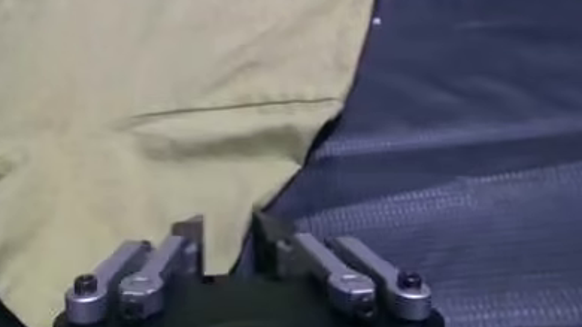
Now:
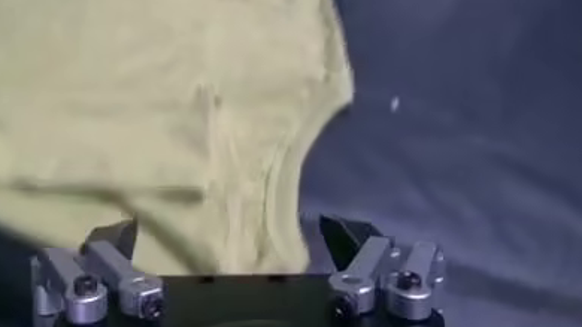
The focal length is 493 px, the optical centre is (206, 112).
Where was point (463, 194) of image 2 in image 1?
[486, 78]
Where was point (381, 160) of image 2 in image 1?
[387, 75]
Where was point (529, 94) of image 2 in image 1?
out of view
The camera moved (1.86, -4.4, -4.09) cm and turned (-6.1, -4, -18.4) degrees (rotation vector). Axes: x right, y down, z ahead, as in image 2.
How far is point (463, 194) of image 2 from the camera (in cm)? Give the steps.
Same point in image 1: (486, 78)
Lens distortion: small
Without the rotation = (486, 78) rotated by (6.1, 4, 18.4) degrees = (539, 124)
Shift in x = 539 - 463 = 76 px
Pixels from centre = 539 - 206 = 333 px
Depth = (focal length · move right - pixels from centre · move ahead) / shift = (493 · 1.86 - 333 · (-4.09)) / 76 = (916.98 - (-1361.97)) / 76 = 2278.95 / 76 = 30.0 cm
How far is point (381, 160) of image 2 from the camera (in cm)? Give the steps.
Same point in image 1: (387, 75)
Lens distortion: small
Without the rotation = (387, 75) rotated by (6.1, 4, 18.4) degrees = (439, 88)
Shift in y = 88 - 160 = -72 px
Pixels from centre = 88 - 112 = -24 px
Depth = (focal length · move down - pixels from centre · move ahead) / shift = (493 · (-4.4) - (-24) · (-4.09)) / (-72) = (-2169.2 - 98.16) / (-72) = -2267.36 / (-72) = 31.5 cm
